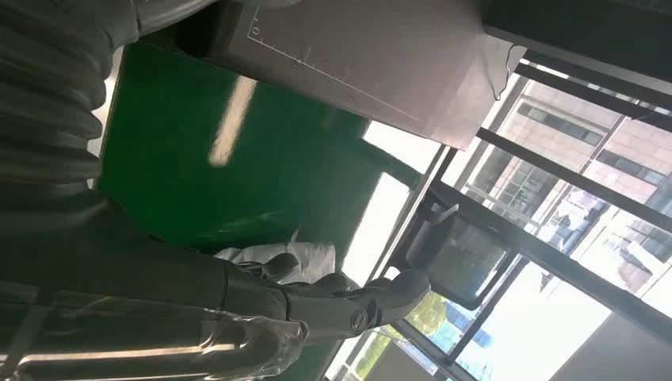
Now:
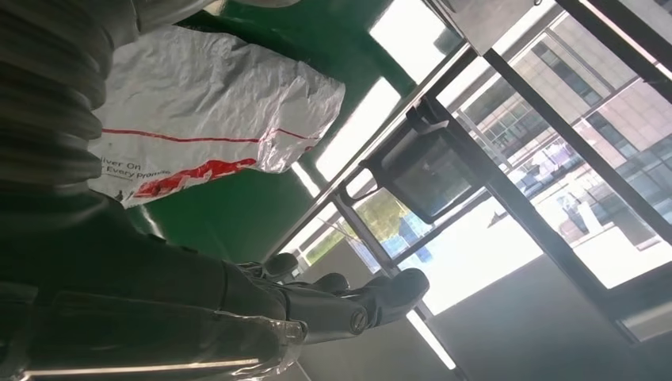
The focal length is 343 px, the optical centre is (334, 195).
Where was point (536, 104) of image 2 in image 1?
[537, 162]
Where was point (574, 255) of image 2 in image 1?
[644, 305]
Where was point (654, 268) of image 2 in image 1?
out of view
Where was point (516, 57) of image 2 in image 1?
[503, 124]
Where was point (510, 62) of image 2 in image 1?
[500, 130]
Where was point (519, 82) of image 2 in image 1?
[513, 147]
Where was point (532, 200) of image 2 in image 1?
[575, 253]
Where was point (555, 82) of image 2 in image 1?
[550, 133]
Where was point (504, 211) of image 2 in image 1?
[548, 273]
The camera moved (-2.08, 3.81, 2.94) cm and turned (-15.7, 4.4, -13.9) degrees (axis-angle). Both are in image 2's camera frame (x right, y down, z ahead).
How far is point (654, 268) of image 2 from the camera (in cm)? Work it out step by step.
Match in image 1: out of view, so can't triangulate
Estimated depth ≈ 121.2 cm
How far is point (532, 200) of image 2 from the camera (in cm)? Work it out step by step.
Match in image 1: (575, 253)
Lens distortion: small
Corrected for the turn = (575, 253) rotated by (15.7, -4.4, 13.9) degrees = (523, 208)
Parallax in x = 523 - 532 = -9 px, too small to triangulate
Estimated depth ≈ 145.2 cm
